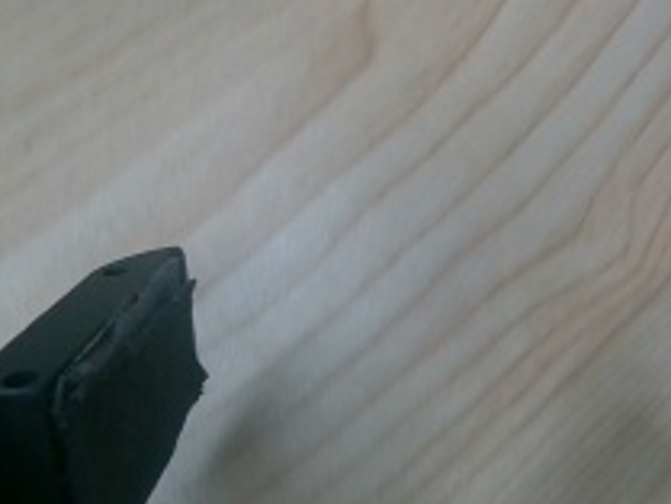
distance from camera to the point at <59, 203> (centimeters): 13.3
distance between the point at <229, 4> and the point at <203, 306> (centimeters): 6.8
3D distance between the point at <59, 203> and the point at <162, 191> (centimeters): 1.9
distance from camera to the point at <210, 390> (centimeters): 11.4
the point at <229, 4> depth (from camera) (centimeters): 15.2
more distant of the point at <203, 306> / the point at <361, 33>: point at <361, 33>
viewer distance to the point at <428, 46> (centimeters): 14.2
